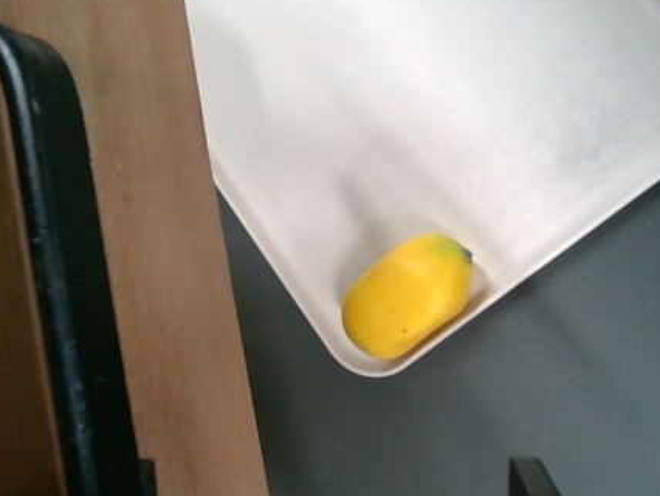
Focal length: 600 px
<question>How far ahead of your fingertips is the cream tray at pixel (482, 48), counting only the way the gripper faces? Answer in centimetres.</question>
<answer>20.3 centimetres</answer>
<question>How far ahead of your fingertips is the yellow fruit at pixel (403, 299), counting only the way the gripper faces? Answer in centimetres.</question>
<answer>16.1 centimetres</answer>
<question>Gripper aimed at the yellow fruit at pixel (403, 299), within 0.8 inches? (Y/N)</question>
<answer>N</answer>
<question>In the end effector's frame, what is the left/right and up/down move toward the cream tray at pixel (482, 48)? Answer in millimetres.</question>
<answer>right: 75 millimetres, up: 150 millimetres</answer>
